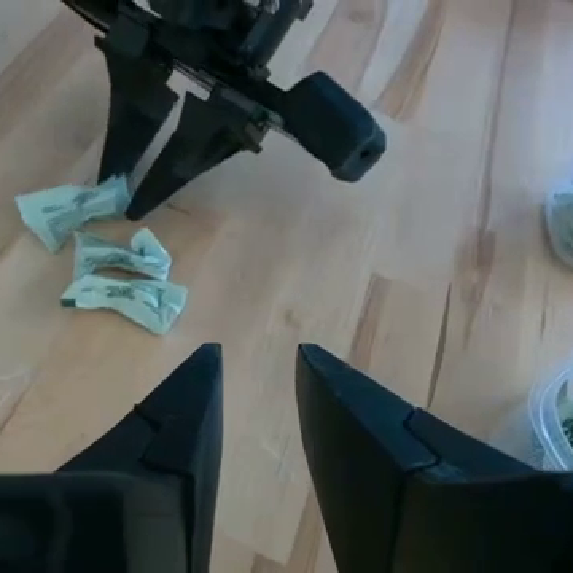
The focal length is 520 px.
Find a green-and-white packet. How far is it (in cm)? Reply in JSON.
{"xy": [145, 260], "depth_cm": 25.4}
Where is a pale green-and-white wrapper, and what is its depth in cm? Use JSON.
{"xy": [56, 209], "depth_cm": 26.9}
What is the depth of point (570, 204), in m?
0.300
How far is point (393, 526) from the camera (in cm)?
6.6
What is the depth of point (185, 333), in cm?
25.3
